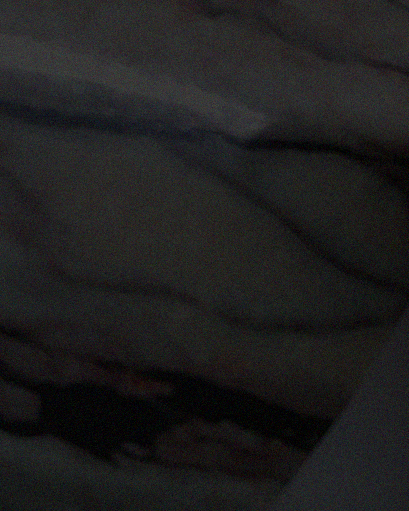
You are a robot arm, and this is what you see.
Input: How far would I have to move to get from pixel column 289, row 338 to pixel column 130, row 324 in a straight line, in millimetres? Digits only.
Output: 25
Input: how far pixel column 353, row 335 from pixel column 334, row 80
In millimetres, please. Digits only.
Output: 44
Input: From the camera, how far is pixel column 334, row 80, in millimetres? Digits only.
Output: 91
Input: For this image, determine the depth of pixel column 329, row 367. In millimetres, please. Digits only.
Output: 85
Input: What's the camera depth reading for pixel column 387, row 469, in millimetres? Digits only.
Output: 88
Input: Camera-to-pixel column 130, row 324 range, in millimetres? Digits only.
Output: 75
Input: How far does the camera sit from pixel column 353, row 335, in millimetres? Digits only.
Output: 87
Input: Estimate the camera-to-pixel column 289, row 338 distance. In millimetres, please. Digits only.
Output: 83
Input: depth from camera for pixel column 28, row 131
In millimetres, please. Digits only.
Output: 72
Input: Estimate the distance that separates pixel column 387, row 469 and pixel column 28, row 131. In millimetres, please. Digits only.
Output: 81
